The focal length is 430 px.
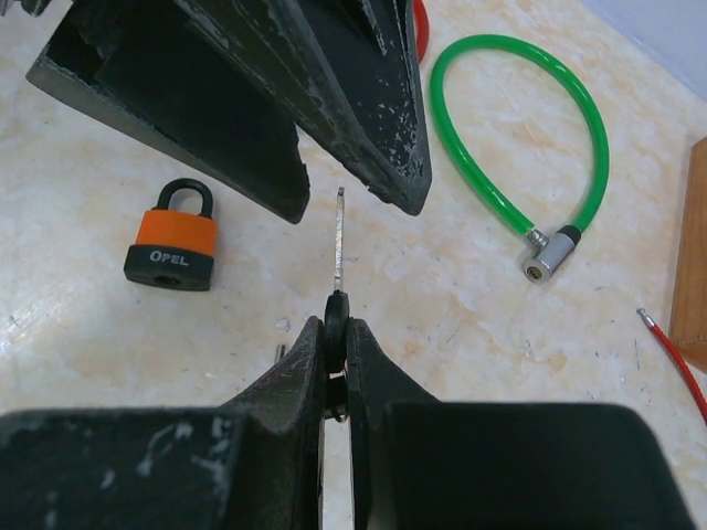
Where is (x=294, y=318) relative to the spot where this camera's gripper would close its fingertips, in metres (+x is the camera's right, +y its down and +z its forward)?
(-0.033, 0.011, 0.119)

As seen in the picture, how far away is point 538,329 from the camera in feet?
1.037

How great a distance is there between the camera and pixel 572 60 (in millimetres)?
462

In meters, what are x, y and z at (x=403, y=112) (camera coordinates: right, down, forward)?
(0.012, -0.036, 0.100)

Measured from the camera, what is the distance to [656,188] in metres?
0.418

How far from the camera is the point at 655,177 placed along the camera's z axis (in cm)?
42.5

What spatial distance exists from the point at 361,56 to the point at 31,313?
0.234 m

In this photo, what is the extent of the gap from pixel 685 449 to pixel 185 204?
392mm

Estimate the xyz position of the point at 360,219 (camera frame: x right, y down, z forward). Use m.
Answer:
(0.005, -0.035, 0.309)

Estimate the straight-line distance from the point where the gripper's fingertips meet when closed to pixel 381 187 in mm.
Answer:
63

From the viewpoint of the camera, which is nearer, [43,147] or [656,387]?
[43,147]

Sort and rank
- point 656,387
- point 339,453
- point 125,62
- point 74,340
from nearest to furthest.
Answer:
point 125,62 → point 339,453 → point 74,340 → point 656,387

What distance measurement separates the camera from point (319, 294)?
0.279 m

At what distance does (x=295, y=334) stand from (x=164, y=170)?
0.452 feet

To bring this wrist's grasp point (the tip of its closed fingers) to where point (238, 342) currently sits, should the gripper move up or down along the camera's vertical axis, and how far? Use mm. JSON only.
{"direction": "down", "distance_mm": 23}

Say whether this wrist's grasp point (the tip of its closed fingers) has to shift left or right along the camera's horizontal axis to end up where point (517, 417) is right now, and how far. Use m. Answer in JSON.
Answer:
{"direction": "right", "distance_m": 0.017}

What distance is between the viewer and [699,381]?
0.340 metres

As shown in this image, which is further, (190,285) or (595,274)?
(595,274)

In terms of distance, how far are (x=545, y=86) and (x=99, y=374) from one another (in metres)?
0.452

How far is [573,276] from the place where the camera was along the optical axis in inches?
13.57

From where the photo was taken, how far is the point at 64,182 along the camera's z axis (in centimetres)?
26.1

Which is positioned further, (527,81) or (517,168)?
(527,81)

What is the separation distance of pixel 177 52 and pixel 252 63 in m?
0.052

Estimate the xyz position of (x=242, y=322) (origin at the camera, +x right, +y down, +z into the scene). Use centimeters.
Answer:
(-6.6, 3.3, 25.9)

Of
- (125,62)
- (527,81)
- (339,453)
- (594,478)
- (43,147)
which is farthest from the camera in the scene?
(527,81)

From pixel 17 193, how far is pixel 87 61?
20.0cm

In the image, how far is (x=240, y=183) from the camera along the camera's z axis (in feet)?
0.421
